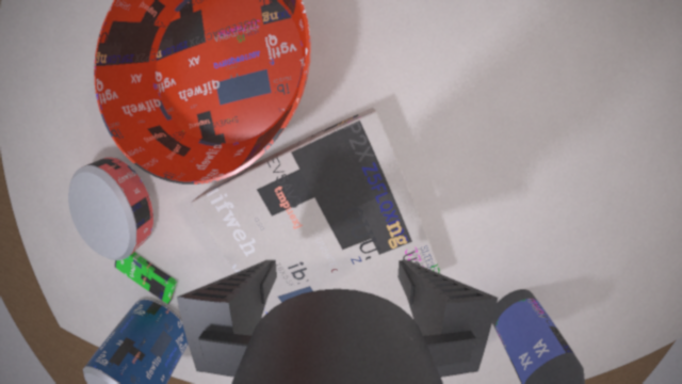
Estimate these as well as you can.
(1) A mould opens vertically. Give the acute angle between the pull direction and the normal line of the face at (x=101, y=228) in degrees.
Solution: 0°
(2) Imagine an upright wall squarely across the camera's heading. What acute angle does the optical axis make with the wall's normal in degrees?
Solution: 70°
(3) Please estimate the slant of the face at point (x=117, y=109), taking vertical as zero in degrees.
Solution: 8°
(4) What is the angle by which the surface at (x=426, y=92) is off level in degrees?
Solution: 0°
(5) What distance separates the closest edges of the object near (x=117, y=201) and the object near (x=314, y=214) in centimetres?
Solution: 5.7 cm
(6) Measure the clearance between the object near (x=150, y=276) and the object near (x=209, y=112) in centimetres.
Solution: 12.9 cm
